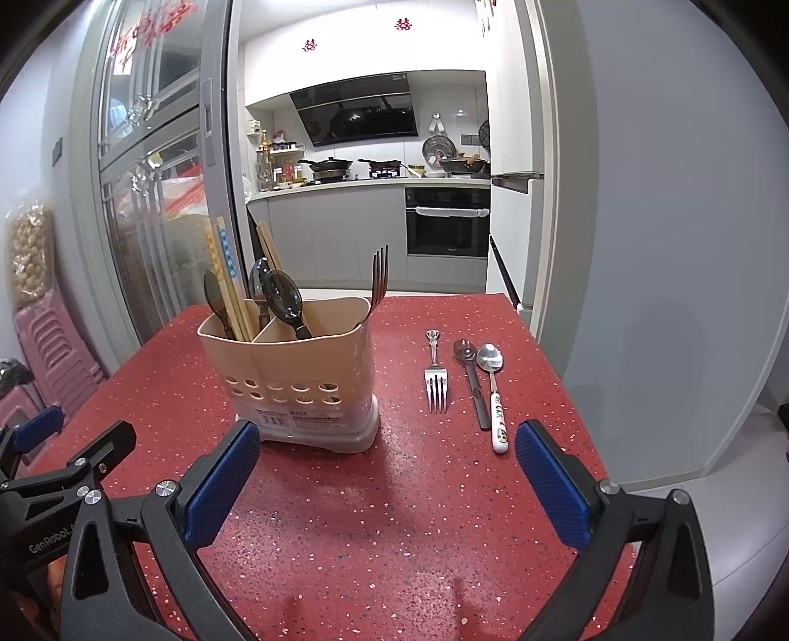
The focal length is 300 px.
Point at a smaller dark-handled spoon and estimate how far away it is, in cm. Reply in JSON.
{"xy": [283, 297], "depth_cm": 27.7}
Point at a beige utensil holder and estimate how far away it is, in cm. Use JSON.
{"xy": [308, 392], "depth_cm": 25.1}
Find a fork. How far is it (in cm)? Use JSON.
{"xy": [434, 374], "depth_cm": 35.6}
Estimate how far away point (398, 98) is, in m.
1.687
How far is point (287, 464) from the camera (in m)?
0.272
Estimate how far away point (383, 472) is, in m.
0.262
